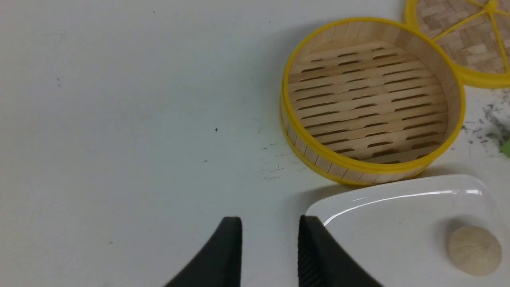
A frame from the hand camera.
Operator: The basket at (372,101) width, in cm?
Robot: 22.3 cm.
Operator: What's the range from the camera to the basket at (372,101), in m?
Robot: 0.483 m.
